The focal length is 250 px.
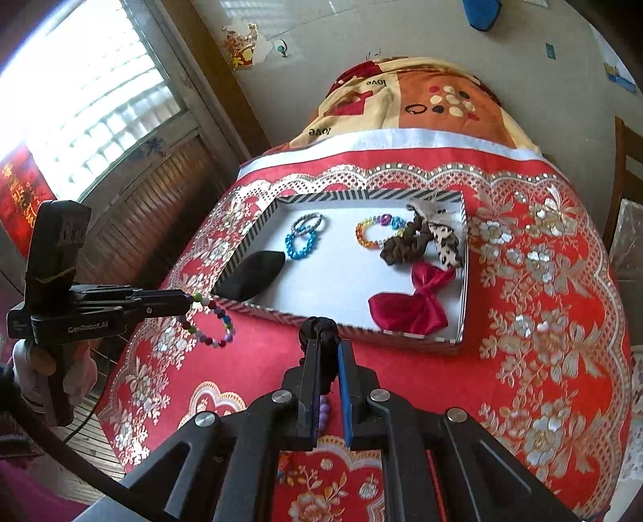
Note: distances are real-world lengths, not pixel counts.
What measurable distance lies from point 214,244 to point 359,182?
1.075 ft

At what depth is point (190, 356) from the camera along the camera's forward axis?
33.0cm

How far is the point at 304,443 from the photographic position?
0.197 ft

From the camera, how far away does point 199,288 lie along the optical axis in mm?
424

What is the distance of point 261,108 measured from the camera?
0.718 meters

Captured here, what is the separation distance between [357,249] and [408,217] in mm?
93

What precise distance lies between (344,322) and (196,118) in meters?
0.790

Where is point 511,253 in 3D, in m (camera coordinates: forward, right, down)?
(0.250, 0.242, -0.040)

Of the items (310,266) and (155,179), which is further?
(155,179)

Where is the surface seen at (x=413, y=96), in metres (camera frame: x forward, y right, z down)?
(0.429, 0.210, -0.444)

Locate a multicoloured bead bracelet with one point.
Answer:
[211, 325]

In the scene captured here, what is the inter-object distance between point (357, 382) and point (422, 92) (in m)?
0.638

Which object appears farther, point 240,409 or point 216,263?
point 216,263

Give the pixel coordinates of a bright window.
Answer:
(76,96)

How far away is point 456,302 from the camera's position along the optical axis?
0.794 feet

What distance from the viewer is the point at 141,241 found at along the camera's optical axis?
53.7 cm

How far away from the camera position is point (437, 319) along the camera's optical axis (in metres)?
0.211

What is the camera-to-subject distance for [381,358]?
240mm

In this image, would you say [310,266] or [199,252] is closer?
[310,266]
